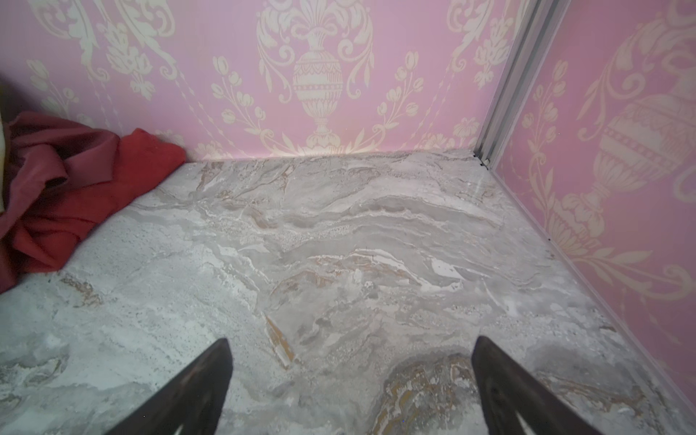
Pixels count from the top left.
> Estimate the left/right move needed to align the gripper with the red cloth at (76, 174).
1) 33.7cm to the right
2) 33.7cm to the left
2
> If the hand keeps moving straight where it points, how far until the fingertips are level with the red cloth?
1) 9.7cm
2) 15.0cm
3) 23.3cm
3
